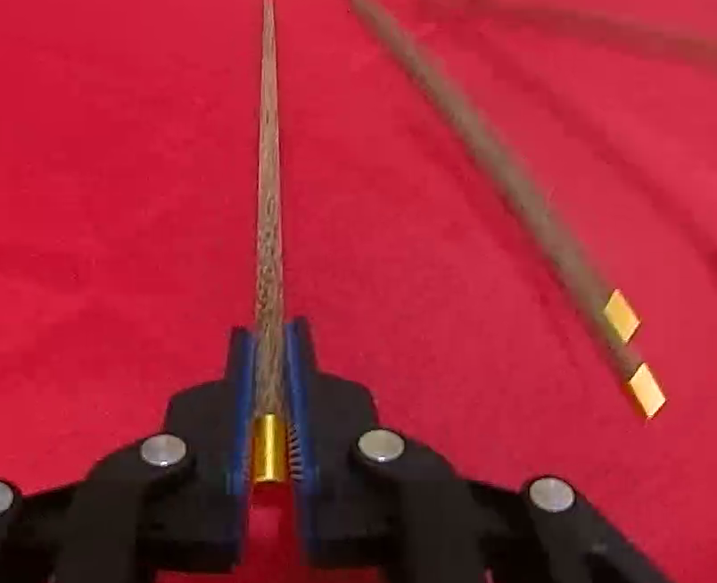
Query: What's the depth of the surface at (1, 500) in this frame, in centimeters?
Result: 6.1
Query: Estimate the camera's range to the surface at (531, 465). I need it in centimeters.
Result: 15.3
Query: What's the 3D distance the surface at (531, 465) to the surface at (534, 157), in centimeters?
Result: 12.9
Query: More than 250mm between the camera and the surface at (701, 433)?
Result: no
